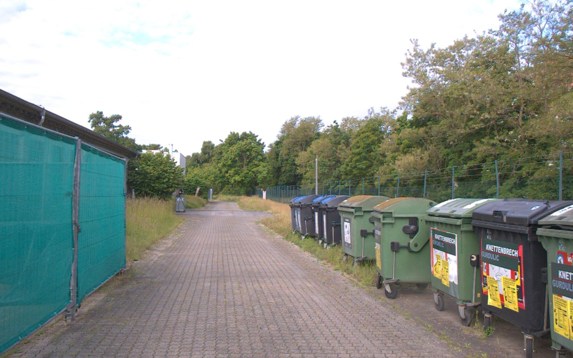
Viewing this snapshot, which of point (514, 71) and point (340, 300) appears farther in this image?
point (514, 71)

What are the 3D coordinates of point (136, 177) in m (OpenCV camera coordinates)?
(-9.92, -0.07, 34.91)

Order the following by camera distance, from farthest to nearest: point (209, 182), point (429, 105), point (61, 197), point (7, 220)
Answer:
point (209, 182) → point (429, 105) → point (61, 197) → point (7, 220)

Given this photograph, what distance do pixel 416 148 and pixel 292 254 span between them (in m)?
37.7

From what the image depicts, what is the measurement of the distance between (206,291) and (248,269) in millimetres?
2492

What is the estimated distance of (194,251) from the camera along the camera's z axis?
14.2 m

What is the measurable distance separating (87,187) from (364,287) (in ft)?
14.8

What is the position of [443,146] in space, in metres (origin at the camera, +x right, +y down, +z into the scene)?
(15.26, -3.00, 51.33)

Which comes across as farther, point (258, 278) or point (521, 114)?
point (521, 114)

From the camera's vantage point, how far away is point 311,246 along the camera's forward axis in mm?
14709

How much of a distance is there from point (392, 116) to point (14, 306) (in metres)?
71.5

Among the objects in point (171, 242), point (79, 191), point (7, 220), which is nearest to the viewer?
point (7, 220)

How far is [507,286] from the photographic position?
532 centimetres

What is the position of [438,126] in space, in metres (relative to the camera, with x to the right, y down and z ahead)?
(12.51, -4.13, 43.42)

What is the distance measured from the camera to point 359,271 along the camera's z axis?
973cm

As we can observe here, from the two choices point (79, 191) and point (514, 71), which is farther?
point (514, 71)

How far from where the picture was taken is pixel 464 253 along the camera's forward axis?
617 cm

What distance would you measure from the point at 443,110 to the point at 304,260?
37.4 meters

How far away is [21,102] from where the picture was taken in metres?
15.7

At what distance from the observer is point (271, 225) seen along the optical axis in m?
26.8

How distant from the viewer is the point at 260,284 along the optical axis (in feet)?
28.5

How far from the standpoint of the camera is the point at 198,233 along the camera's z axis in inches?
831

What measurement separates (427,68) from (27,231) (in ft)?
155
